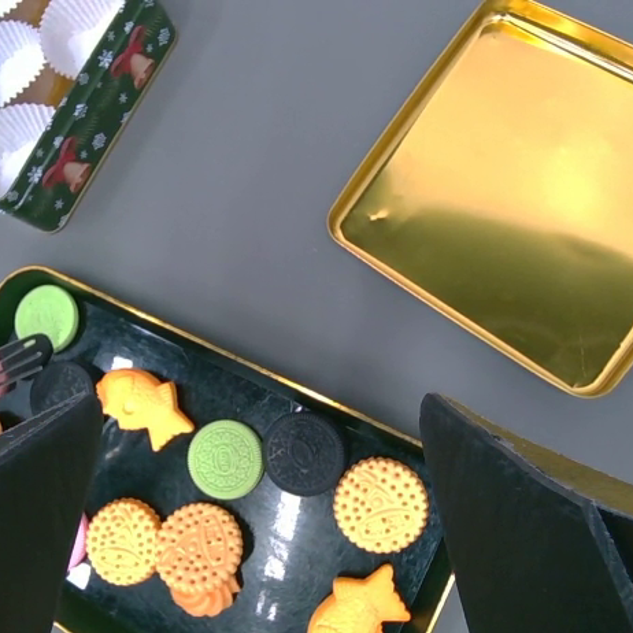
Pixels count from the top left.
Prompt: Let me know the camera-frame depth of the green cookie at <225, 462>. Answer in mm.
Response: 304mm

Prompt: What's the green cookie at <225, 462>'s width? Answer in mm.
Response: 44mm

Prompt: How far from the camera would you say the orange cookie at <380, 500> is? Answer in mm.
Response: 280mm

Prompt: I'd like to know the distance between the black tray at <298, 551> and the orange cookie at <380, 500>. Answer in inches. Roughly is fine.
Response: 2in

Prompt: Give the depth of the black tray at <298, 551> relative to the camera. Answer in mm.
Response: 297mm

